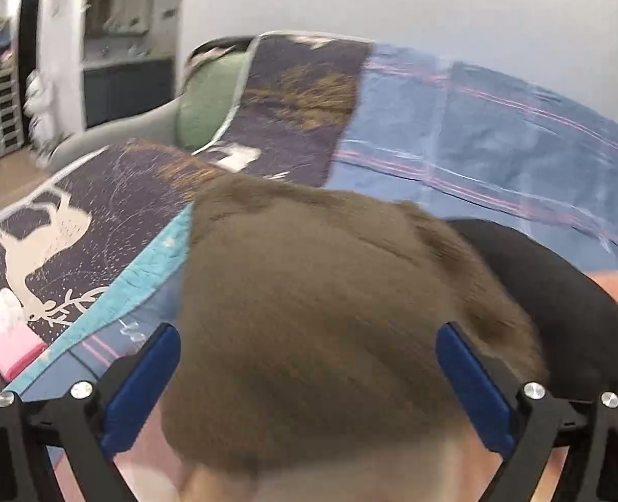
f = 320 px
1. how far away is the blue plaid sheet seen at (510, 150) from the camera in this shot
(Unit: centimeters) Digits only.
70.6
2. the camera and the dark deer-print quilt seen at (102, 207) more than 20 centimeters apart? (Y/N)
Y
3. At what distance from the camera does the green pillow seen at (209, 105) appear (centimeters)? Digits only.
99.2
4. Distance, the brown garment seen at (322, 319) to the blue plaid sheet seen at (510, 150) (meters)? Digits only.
0.832
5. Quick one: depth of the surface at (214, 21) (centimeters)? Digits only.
104.9
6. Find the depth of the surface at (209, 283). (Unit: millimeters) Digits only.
208
